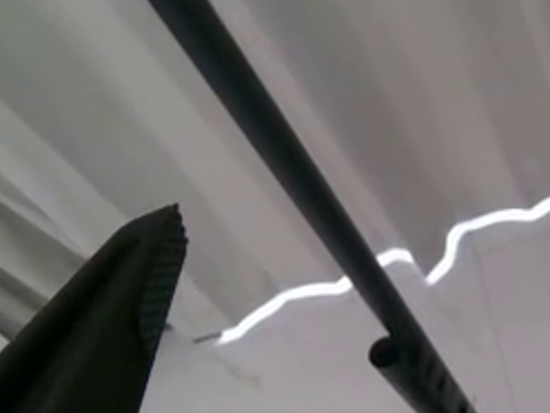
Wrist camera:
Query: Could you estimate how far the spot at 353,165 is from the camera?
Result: 51.5 inches or so.
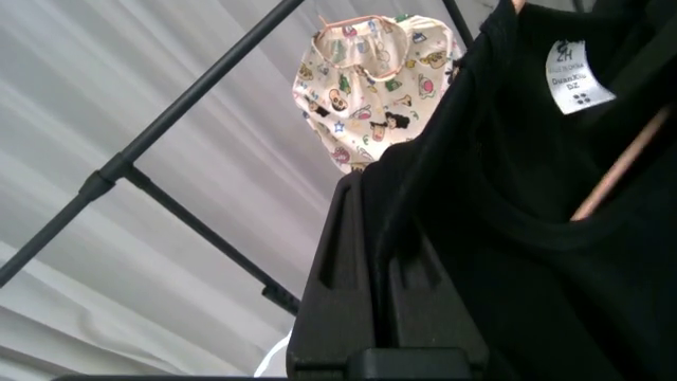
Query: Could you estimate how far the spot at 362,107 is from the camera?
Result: 28.7 inches or so.
